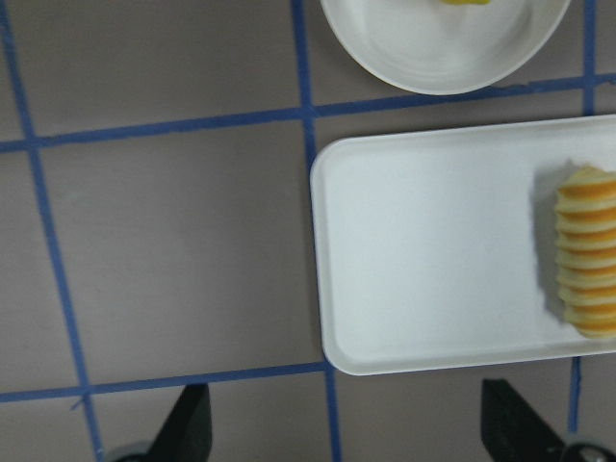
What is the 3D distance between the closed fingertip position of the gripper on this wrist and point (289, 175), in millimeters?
260

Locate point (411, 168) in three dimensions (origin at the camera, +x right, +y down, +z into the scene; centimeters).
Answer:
(8.9, -5.4, 39.2)

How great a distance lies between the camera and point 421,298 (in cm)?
42.0

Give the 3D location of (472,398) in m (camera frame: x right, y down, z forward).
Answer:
(0.162, 0.168, 0.448)

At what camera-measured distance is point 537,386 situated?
0.444m

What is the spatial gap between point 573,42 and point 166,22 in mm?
337

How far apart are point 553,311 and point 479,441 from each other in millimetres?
155

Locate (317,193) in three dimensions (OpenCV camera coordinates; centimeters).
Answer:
(0.6, -3.3, 39.4)

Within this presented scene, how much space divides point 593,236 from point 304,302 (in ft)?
0.827

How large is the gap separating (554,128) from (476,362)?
0.743 feet

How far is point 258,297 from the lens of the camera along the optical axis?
0.421 metres

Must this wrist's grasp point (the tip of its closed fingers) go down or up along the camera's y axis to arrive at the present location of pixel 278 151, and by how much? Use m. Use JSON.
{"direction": "up", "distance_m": 0.127}

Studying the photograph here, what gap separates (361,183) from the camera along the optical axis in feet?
1.295

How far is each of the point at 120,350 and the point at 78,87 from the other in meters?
0.244

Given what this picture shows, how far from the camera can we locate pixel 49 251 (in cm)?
40.8

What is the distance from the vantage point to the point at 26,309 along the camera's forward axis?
1.380 ft

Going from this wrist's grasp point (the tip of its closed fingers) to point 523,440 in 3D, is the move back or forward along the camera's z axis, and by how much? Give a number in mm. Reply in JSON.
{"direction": "back", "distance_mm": 43}

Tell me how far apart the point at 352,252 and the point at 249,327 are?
0.401 feet

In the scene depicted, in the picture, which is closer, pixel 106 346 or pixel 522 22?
pixel 522 22

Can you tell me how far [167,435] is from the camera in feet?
0.375

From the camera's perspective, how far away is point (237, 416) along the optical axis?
1.476 feet

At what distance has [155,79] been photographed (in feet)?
1.230

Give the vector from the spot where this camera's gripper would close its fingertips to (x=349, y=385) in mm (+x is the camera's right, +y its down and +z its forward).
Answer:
(28, 95, 283)

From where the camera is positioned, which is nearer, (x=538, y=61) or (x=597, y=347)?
(x=538, y=61)

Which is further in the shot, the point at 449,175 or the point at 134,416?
the point at 134,416
